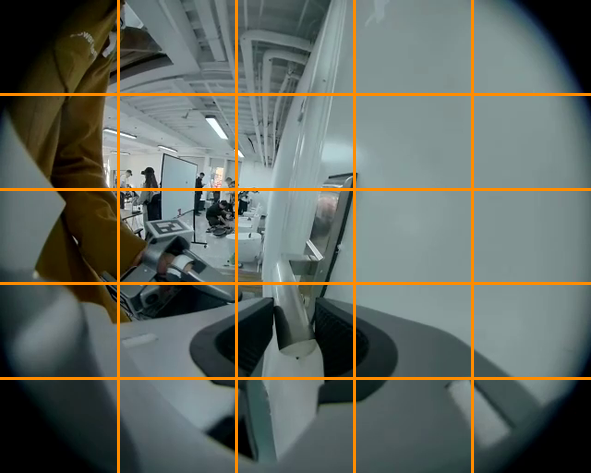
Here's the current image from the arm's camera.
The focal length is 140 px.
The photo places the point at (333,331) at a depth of seventy-five millimetres.
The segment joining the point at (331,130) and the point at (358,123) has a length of ninety millimetres.
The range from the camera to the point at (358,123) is one hundred thirty-two millimetres.
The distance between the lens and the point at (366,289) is one hundred three millimetres.
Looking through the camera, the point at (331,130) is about two hundred eight millimetres away.
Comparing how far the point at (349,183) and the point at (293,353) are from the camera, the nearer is the point at (293,353).
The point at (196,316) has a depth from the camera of sixty millimetres.
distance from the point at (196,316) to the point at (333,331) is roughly eighty-one millimetres
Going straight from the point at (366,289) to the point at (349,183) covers one hundred six millimetres.
